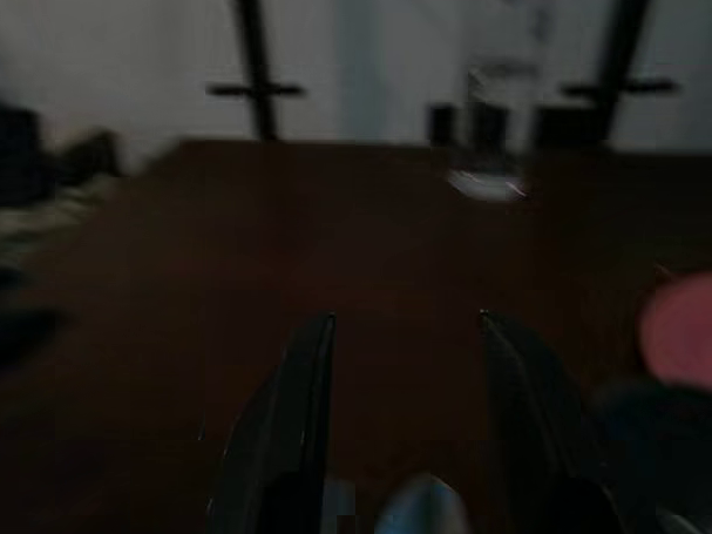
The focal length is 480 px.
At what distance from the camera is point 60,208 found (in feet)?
3.233

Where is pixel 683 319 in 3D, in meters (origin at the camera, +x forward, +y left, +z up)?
(0.304, -0.210, -0.034)

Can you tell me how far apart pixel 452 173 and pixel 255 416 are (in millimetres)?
471

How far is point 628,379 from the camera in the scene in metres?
0.277

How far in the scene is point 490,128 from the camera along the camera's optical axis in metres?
0.423

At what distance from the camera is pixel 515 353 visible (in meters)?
0.087

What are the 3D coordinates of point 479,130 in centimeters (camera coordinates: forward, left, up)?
(42.9, -11.1, 12.3)

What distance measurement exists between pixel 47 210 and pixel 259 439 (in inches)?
43.94

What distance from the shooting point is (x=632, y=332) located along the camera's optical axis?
30.8cm

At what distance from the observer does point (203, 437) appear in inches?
10.09

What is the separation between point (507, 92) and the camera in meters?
0.398

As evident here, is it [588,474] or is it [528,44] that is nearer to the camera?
[588,474]

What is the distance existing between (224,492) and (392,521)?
173 millimetres

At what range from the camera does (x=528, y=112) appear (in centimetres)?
40.8

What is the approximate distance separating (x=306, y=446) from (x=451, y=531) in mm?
165

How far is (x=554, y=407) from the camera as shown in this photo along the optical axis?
0.074 meters

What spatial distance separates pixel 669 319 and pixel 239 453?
32.0 cm

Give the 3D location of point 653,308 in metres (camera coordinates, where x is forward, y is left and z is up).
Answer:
(0.313, -0.197, -0.027)

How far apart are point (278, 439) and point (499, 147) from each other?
414 millimetres
